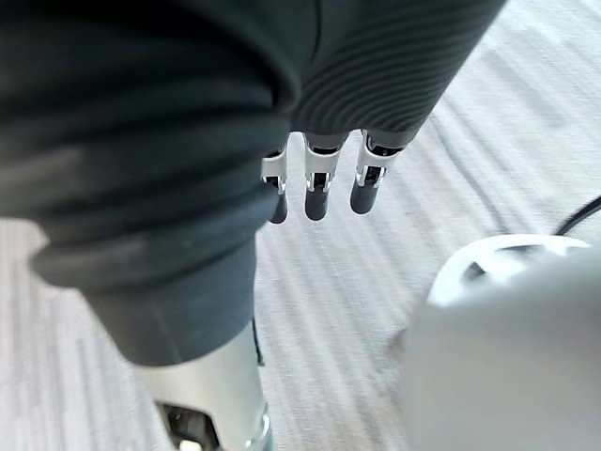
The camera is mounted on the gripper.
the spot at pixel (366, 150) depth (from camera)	5 inches.
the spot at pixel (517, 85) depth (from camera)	20 inches.
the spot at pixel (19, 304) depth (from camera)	38 inches.
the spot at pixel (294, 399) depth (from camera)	22 inches.
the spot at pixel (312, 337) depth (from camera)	23 inches.
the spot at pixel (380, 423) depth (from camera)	20 inches.
